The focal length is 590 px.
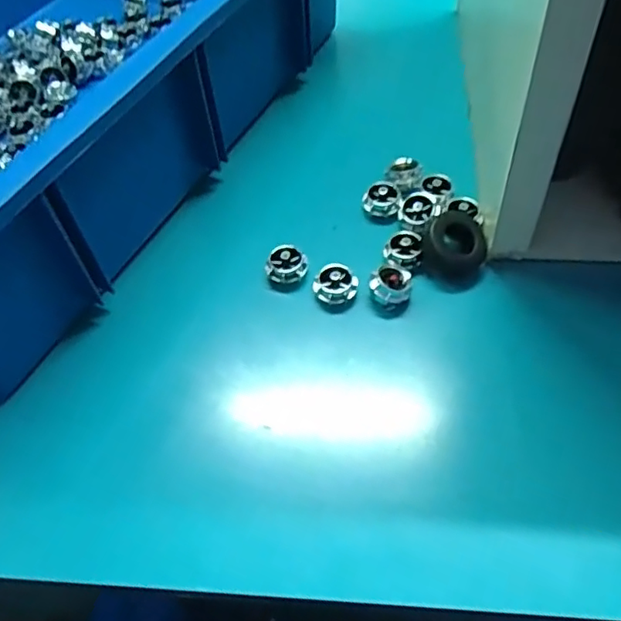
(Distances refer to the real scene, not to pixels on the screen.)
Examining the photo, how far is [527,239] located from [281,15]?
25.1 centimetres

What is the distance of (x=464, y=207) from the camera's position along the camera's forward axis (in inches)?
14.87

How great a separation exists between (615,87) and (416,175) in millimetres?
129

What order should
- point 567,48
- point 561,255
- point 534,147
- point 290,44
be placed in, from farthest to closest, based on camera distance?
point 290,44 > point 561,255 > point 534,147 > point 567,48

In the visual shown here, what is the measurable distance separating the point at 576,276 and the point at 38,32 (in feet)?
1.685

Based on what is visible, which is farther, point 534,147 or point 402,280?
point 402,280

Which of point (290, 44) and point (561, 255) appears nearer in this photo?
point (561, 255)

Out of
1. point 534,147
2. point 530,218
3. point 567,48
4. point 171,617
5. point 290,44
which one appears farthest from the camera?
point 171,617

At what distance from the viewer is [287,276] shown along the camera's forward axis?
0.363m

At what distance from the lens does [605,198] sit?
369 millimetres

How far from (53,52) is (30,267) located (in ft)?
0.960

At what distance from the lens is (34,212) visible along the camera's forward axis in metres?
0.282

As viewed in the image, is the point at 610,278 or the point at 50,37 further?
the point at 50,37

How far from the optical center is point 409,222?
38.1 cm

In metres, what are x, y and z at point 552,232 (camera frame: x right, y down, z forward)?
(0.151, -0.049, 0.370)

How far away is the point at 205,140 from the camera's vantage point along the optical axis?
41.1 cm

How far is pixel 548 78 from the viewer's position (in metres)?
0.267

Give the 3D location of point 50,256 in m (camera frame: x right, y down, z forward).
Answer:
(-0.141, -0.029, 0.321)

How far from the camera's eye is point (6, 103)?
18.84 inches

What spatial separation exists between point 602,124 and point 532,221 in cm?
9.3

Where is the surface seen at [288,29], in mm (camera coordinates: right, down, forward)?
(-17, -215, 454)

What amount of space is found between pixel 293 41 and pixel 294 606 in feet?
2.465

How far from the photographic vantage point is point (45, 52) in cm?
51.8
